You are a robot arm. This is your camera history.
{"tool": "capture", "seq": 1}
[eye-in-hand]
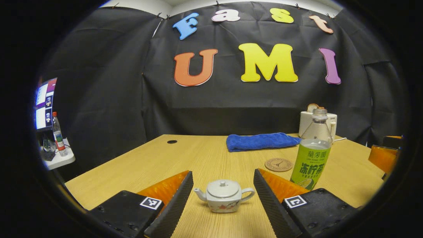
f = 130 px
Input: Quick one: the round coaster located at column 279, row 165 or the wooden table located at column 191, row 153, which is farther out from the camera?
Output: The wooden table
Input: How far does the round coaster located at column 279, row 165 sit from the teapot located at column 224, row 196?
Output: ~25.1 centimeters
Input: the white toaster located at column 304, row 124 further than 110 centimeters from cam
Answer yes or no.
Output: No
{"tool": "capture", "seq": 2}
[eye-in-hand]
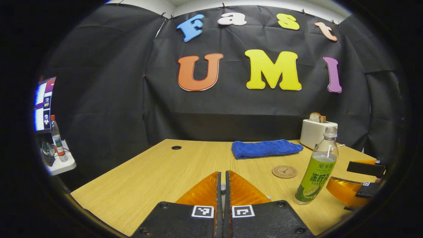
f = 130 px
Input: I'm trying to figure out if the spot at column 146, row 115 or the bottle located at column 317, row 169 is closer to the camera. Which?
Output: The bottle located at column 317, row 169
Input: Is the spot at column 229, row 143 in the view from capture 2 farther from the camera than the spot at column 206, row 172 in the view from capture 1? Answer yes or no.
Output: Yes
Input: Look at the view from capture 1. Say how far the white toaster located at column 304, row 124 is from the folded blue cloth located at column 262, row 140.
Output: ~25.6 centimeters
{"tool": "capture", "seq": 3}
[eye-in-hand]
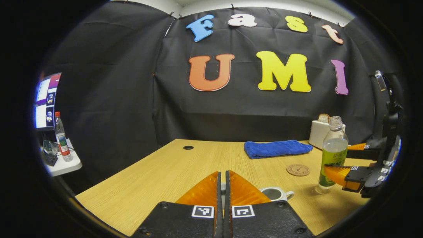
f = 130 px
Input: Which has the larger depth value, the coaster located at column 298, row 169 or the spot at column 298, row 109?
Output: The spot at column 298, row 109
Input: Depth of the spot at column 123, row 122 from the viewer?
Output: ~62.1 centimeters
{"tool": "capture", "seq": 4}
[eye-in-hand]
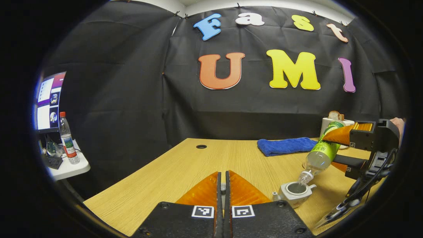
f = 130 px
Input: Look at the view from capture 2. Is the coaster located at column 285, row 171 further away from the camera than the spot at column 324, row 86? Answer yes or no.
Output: No
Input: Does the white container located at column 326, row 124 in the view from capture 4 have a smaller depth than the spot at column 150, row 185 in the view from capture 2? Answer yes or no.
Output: No
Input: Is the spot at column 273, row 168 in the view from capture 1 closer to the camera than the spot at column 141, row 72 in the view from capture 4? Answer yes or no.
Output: Yes
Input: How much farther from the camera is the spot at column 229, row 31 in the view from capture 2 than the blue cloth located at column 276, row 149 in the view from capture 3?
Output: 17.8 centimeters
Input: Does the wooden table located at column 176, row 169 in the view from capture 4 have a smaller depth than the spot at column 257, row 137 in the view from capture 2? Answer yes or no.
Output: Yes
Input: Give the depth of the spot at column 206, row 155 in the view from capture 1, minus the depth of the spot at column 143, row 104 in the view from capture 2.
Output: -35.6 centimeters
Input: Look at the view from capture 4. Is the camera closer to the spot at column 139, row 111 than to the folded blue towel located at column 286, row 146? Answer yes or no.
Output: No
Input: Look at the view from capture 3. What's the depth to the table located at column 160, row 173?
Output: ~34.2 centimeters
